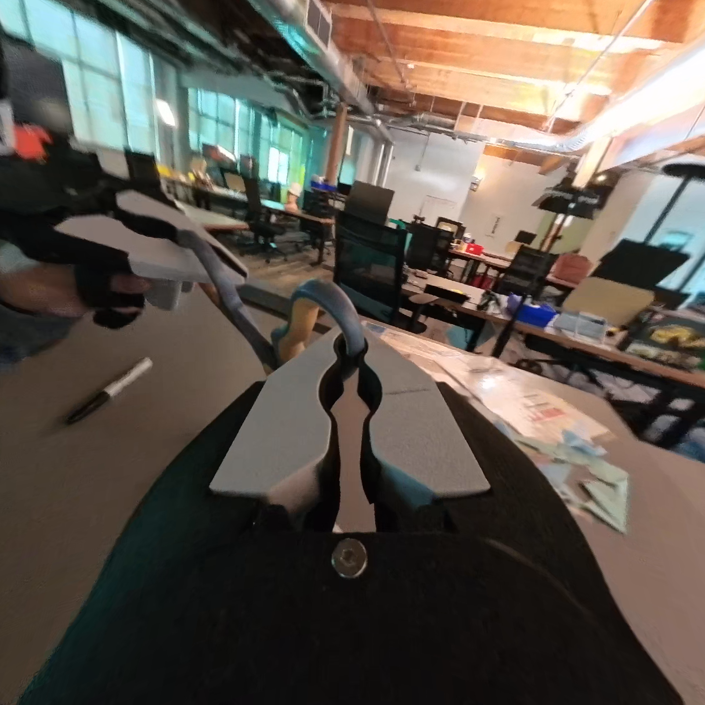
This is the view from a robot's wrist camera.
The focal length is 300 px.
the spot at [26, 306] depth (from camera) (inches) = 8.1
farther-by the spot at [501, 386] vs the spot at [116, 497] (inches) = 14.2
the spot at [486, 446] camera depth (inches) = 2.9
depth order the spot at [233, 184] vs the spot at [474, 490] - farther = spot at [233, 184]
depth reading for the spot at [181, 420] (inches) = 14.3
range the spot at [486, 446] to the spot at [26, 306] (inches) = 11.7
